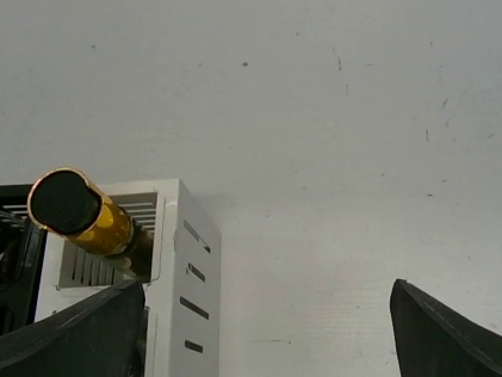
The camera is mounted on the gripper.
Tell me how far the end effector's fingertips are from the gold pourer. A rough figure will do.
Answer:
Estimated at 20 centimeters.
